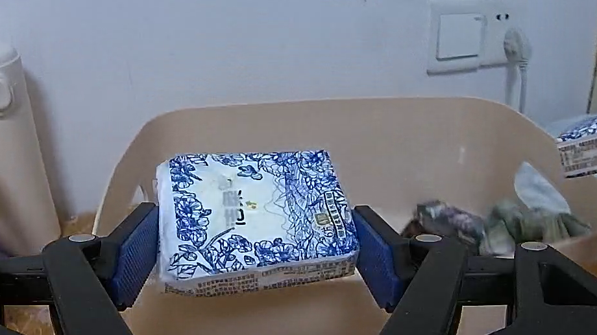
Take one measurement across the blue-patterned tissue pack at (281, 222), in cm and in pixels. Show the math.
Physical size ≈ 5.4 cm
Edges: (159, 226), (351, 220)
Apparent size = √((351 - 159)² + (226 - 220)²) = 192 px
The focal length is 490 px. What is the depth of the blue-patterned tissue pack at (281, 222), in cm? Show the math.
Distance = focal length · physical size / apparent size = 490 · 5.4 / 192 = 13.8 cm
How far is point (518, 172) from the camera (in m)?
0.354
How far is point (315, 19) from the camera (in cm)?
48.6
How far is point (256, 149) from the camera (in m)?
0.408
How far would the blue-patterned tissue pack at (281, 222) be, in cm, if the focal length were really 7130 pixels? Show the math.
Distance = focal length · physical size / apparent size = 7130 · 5.4 / 192 = 200.5 cm
